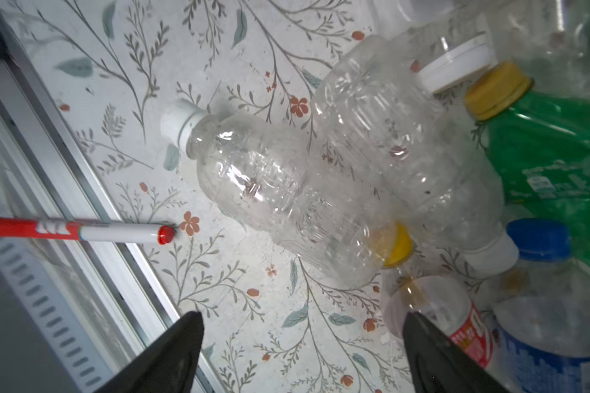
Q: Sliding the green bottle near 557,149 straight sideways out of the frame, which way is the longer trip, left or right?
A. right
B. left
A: B
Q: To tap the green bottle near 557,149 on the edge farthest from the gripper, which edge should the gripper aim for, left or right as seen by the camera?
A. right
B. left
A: A
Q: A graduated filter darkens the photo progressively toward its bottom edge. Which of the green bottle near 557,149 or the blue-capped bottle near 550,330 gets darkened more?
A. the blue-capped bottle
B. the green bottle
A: A
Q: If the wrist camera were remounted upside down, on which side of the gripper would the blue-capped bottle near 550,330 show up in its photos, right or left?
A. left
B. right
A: A
